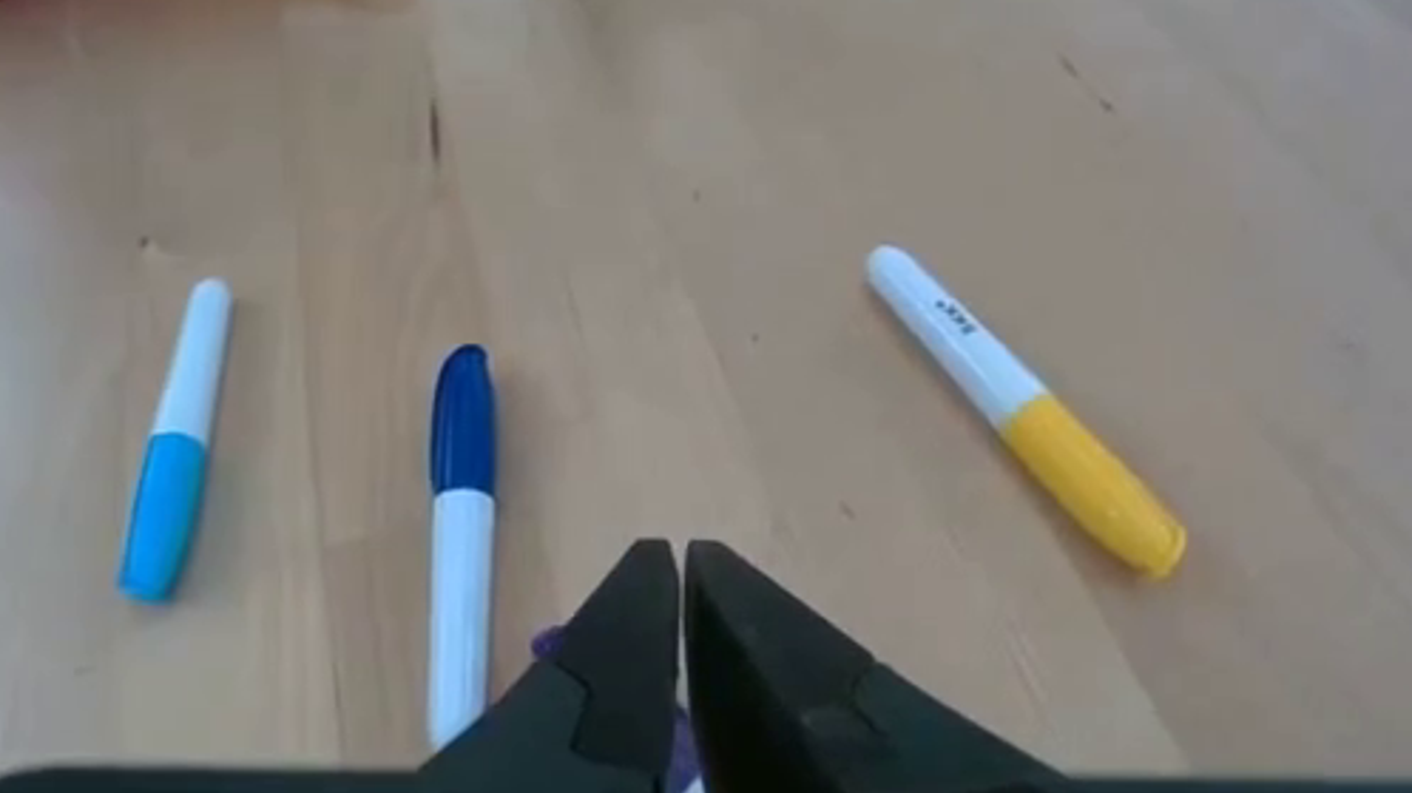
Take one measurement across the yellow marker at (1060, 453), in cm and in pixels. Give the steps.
Real size ≈ 8.7 cm
Edges: (869, 262), (1175, 567)
Apparent size = √((1175 - 869)² + (567 - 262)²) = 432 px
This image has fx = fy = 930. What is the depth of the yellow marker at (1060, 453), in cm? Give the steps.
Distance from the camera = focal length · real size / apparent size = 930 · 8.7 / 432 = 18.7 cm
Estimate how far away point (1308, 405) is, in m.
0.180
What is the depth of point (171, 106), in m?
0.294
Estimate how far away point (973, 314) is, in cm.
20.3
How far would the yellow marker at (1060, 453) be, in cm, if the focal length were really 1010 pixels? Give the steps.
Distance from the camera = focal length · real size / apparent size = 1010 · 8.7 / 432 = 20.3 cm
